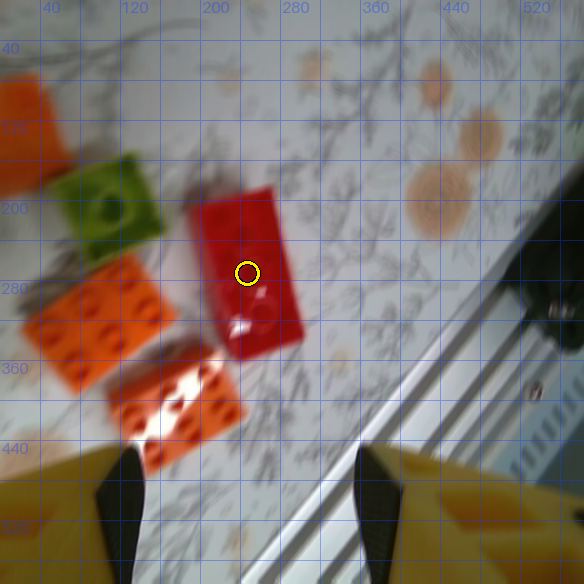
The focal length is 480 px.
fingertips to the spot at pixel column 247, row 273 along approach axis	0.10m.
